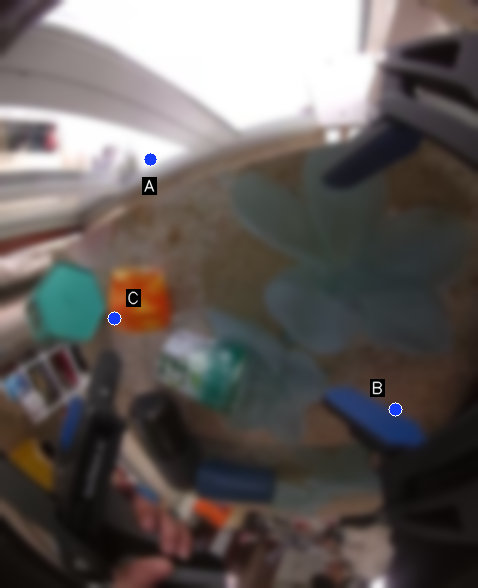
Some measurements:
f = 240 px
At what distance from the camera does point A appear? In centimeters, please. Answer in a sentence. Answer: The depth of point A is 99.8 cm.
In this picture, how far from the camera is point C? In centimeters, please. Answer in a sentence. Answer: In camera coordinates, point C has a depth of 19.6 cm.
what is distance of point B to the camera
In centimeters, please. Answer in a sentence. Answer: Point B sits 19.8 cm from the camera.
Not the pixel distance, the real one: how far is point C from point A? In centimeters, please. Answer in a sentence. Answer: The 3D distance between point C and point A comes to 111.5 cm.
